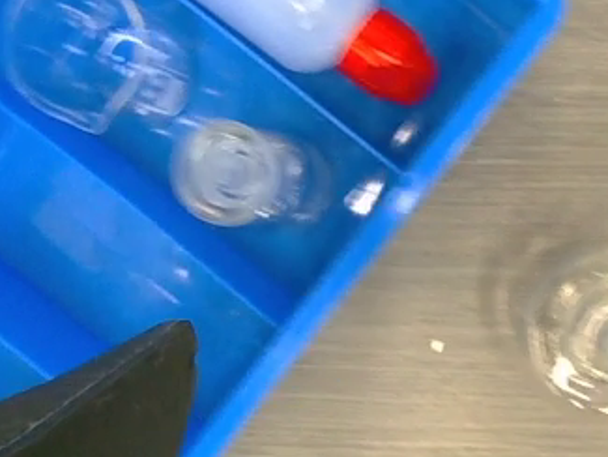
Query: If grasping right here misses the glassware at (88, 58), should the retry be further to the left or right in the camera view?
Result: Left.
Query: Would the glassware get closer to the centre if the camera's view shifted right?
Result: No.
